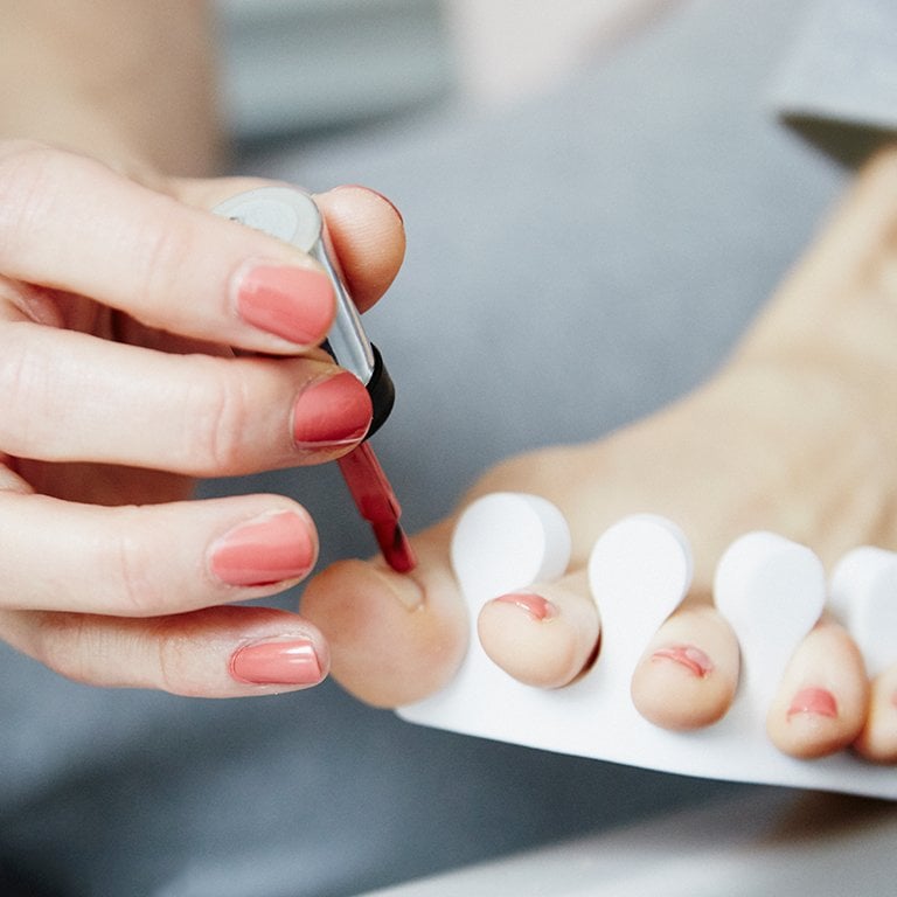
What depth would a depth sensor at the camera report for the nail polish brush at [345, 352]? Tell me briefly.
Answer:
About 27.8 cm.
